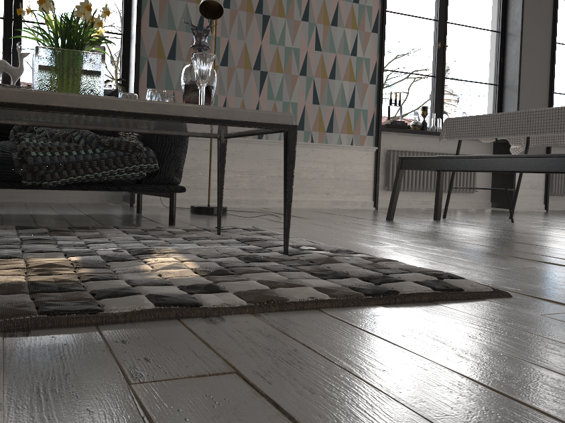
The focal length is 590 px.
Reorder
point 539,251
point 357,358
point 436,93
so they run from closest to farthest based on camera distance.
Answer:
point 357,358
point 539,251
point 436,93

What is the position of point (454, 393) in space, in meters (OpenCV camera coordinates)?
(0.24, 0.25, 0.84)

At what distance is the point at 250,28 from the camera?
5.04 meters

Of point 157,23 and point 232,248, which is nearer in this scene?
point 232,248

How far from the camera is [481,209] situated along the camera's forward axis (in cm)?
661

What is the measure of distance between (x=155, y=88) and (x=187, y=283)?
357 cm

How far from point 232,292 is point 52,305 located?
1.30 feet

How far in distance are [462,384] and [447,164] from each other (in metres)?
2.99

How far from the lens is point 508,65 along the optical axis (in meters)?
6.48

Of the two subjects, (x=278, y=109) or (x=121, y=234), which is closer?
(x=121, y=234)

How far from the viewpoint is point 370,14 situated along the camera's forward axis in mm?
5540

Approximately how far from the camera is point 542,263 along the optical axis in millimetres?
2278

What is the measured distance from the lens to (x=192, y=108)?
186 cm

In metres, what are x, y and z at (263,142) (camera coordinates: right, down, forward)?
(-0.16, -0.61, 5.15)

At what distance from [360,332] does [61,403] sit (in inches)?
22.9

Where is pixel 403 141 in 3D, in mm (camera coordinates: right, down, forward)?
(1265, -731, 6157)

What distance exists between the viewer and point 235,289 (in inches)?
55.0

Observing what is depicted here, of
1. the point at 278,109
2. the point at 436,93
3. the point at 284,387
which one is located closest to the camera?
the point at 284,387

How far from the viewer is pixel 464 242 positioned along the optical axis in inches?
115

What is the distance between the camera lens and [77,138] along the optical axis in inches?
117

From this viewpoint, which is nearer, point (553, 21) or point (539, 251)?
point (539, 251)

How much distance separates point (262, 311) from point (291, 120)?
2.98 feet

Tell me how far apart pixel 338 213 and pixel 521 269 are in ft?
8.86
